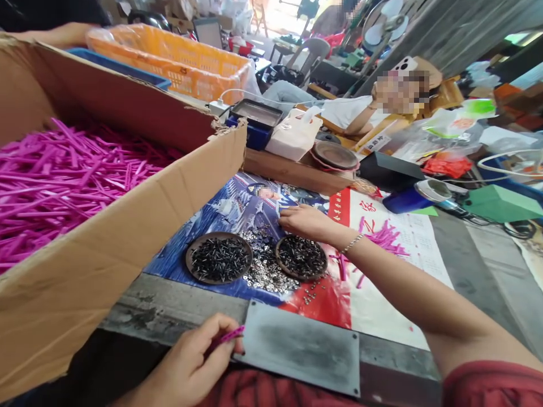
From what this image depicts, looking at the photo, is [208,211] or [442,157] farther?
[442,157]

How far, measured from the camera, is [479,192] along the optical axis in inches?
29.22

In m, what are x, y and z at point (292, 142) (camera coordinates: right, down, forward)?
(0.041, -0.171, 0.383)

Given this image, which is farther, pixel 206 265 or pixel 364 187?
pixel 364 187

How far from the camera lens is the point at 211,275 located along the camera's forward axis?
0.291 meters

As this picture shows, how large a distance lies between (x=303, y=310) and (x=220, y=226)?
9.85 inches

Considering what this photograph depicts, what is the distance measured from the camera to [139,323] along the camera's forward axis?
0.773 feet

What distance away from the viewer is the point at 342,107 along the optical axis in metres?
1.224

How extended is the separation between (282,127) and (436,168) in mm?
757

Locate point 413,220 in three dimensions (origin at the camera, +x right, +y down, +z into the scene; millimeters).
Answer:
(430, 67, 600)

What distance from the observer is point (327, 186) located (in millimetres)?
501

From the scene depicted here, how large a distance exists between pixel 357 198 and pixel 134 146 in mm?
596

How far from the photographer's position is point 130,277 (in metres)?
0.182

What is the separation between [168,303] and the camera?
0.856ft

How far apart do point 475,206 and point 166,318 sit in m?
1.032

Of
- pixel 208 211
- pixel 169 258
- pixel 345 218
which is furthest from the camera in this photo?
pixel 345 218

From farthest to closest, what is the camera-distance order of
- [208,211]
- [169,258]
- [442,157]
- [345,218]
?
1. [442,157]
2. [345,218]
3. [208,211]
4. [169,258]

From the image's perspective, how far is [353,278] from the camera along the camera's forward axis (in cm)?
40.1

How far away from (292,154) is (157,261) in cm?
38.9

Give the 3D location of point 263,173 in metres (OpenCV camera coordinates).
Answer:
(-0.026, -0.109, 0.489)

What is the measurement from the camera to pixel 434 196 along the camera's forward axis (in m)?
0.500

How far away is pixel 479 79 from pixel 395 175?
1536 millimetres

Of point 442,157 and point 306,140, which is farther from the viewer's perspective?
point 442,157
